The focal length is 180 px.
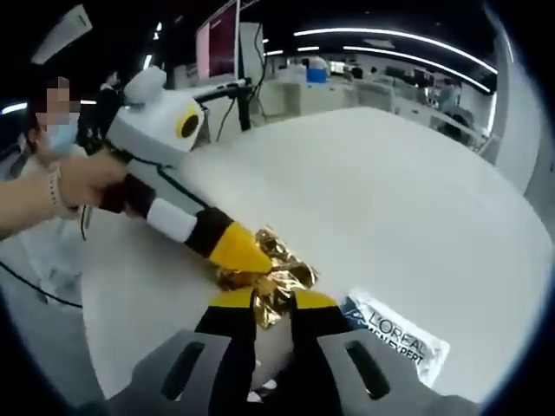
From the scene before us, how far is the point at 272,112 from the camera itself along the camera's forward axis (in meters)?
3.202

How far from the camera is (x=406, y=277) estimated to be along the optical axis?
0.127 metres

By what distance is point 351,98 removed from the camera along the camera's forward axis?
1788mm

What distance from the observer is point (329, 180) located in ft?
0.811

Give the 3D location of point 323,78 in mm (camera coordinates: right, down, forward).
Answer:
(743, -2009, 2236)

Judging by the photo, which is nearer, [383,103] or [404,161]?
[404,161]

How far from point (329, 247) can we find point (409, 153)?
342 millimetres

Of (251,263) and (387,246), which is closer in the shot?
(251,263)

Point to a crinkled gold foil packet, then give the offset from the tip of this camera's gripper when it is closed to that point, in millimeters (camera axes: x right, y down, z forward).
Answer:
[275, 270], offset (-11, -7, 9)

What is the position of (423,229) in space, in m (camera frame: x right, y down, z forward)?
(0.178, 0.024, 0.166)

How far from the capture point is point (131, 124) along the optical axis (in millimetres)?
91

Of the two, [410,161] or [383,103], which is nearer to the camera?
[410,161]

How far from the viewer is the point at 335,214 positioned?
197 millimetres

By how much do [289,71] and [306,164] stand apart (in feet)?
10.537

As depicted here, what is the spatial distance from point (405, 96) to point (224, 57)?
452.3 cm

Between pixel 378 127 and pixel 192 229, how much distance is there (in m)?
0.576

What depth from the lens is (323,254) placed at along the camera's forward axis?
159mm

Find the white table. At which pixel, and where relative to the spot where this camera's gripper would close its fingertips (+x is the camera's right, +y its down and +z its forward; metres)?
(389, 191), offset (0.152, -0.081, 0.095)

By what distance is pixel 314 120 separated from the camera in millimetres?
491
